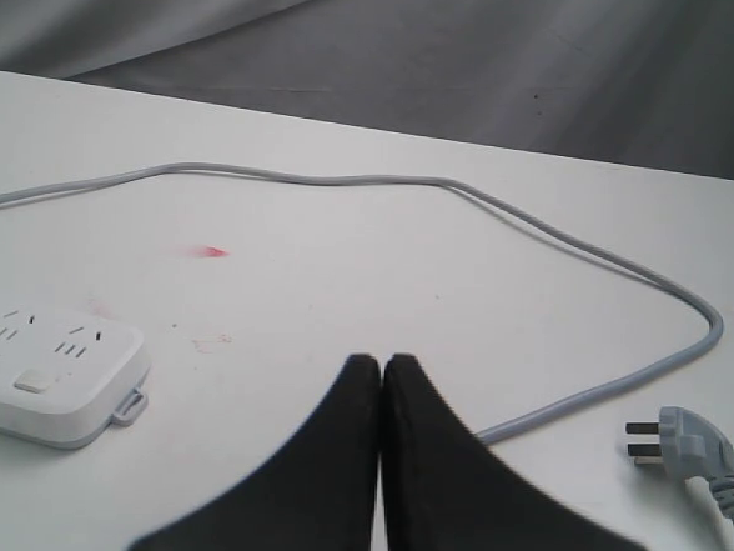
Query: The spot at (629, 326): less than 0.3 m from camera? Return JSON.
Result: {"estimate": false}
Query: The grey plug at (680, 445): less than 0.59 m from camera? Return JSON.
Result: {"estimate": true}
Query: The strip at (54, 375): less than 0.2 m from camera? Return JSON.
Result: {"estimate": false}
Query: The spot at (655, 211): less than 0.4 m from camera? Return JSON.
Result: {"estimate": false}
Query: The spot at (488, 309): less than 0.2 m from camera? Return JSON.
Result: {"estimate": false}
